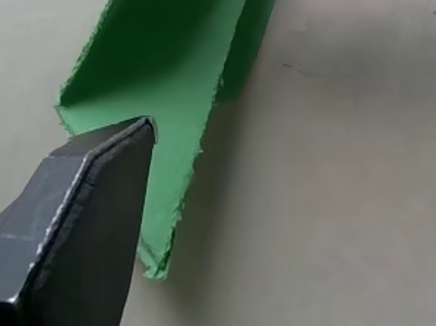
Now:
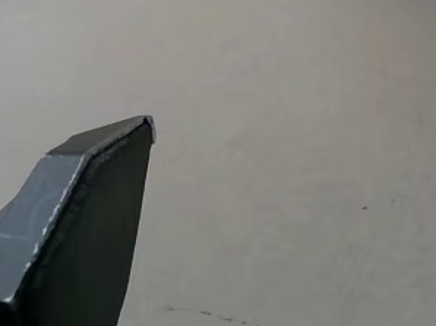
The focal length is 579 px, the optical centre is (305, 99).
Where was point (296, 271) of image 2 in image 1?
[368, 50]
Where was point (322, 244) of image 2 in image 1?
[393, 36]
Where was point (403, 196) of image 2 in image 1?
out of view
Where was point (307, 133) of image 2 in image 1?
out of view
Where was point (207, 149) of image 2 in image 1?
out of view
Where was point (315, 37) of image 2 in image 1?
out of view
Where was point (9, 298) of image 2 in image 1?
on the gripper
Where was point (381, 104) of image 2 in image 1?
out of view
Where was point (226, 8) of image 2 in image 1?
out of view
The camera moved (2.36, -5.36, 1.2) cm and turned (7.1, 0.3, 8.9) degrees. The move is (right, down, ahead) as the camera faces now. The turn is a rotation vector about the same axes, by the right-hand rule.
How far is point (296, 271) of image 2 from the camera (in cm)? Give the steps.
Match in image 1: (368, 50)
Lens distortion: small
Corrected for the turn = (368, 50) rotated by (-7.1, -0.3, -8.9) degrees = (362, 113)
Shift in y = 113 - 271 = -158 px
Pixels from centre = 113 - 99 = 14 px
Depth = (focal length * move down - pixels from centre * move ahead) / shift = (579 * (-5.36) - 14 * 1.2) / (-158) = (-3103.44 - 16.8) / (-158) = -3120.24 / (-158) = 19.7 cm
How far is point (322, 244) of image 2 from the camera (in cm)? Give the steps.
Match in image 1: (393, 36)
Lens distortion: small
Corrected for the turn = (393, 36) rotated by (-7.1, -0.3, -8.9) degrees = (384, 95)
Shift in y = 95 - 244 = -149 px
Pixels from centre = 95 - 99 = -4 px
Depth = (focal length * move down - pixels from centre * move ahead) / shift = (579 * (-5.36) - (-4) * 1.2) / (-149) = (-3103.44 - (-4.8)) / (-149) = -3098.64 / (-149) = 20.8 cm
